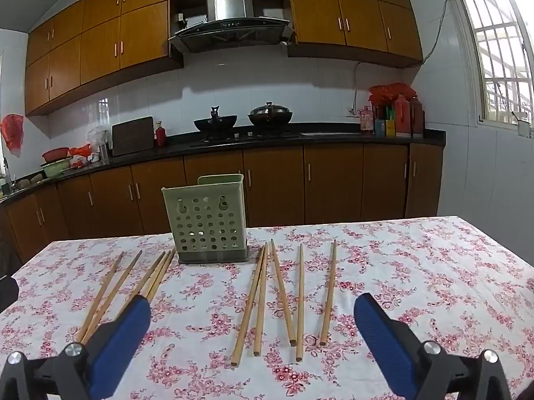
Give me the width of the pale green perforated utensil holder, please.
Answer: Best guess: 13.1 centimetres.
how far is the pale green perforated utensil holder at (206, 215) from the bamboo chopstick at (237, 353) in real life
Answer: Close to 23.0 centimetres.
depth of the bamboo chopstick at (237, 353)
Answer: 24.6 centimetres or so.
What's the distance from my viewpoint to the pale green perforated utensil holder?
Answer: Around 39.9 centimetres.
